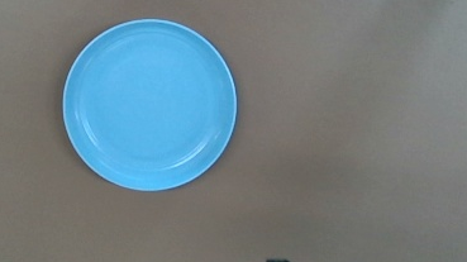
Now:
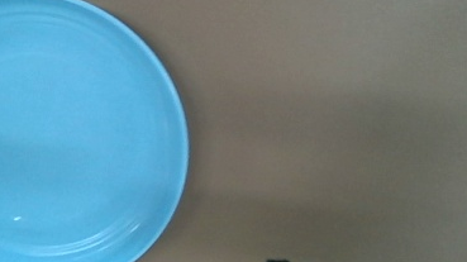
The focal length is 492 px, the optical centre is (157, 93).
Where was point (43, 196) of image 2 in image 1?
[152, 136]
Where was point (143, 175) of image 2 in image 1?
[210, 121]
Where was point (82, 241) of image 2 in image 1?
[174, 162]
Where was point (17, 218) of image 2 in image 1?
[137, 149]
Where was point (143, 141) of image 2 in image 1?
[210, 102]
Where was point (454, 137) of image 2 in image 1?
[382, 98]
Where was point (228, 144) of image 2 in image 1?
[256, 104]
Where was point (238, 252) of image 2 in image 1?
[263, 168]
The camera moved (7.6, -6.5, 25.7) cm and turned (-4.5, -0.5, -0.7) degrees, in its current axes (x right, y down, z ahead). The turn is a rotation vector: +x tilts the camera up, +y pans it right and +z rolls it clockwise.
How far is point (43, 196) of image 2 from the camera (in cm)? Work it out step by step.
In image 1: (152, 136)
Lens distortion: small
With the camera's turn undone = (152, 136) rotated by (4.5, 0.5, 0.7) degrees = (156, 97)
Shift in x = 156 − 43 = 113 px
Pixels from centre = 156 − 157 = -1 px
Depth = (focal length × move right − pixels from centre × move ahead) ÷ shift = (492 × 7.6 − (-1) × 25.7) ÷ 113 = (3739.2 − (-25.7)) ÷ 113 = 3764.9 ÷ 113 = 33.3 cm
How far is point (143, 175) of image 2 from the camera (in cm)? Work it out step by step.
In image 1: (210, 121)
Lens distortion: small
With the camera's turn undone = (210, 121) rotated by (4.5, 0.5, 0.7) degrees = (214, 83)
Shift in y = 83 − 175 = -92 px
Pixels from centre = 83 − 93 = -10 px
Depth = (focal length × move down − pixels from centre × move ahead) ÷ shift = (492 × (-6.5) − (-10) × 25.7) ÷ (-92) = (-3198 − (-257)) ÷ (-92) = -2941 ÷ (-92) = 32.0 cm
